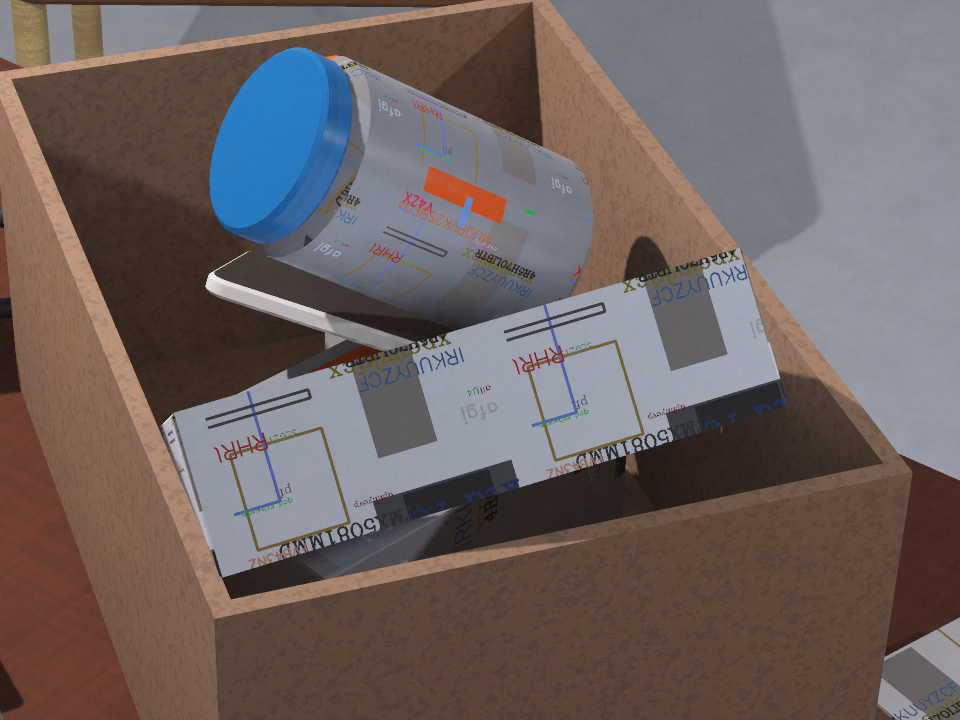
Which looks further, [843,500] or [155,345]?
[155,345]

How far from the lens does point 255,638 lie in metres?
0.914

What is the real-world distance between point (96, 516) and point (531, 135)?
0.304 meters

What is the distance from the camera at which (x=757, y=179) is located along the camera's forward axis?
2748mm

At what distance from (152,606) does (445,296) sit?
18.3cm

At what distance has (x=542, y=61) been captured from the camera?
1259 millimetres

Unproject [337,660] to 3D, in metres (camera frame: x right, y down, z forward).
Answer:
(-0.049, 0.104, 0.933)

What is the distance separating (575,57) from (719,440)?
0.198 metres

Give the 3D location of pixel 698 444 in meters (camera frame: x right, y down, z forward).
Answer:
(0.093, 0.036, 1.155)

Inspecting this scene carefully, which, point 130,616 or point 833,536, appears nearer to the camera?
point 833,536

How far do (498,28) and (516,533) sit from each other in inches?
9.99

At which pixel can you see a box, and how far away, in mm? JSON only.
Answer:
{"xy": [474, 412], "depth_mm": 938}

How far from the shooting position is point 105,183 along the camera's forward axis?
1234mm

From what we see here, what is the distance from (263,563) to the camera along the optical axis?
3.027ft

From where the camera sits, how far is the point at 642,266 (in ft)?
3.875

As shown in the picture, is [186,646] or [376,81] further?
[376,81]

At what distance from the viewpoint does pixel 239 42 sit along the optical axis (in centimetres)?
121.9

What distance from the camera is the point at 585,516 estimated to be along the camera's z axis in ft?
3.869
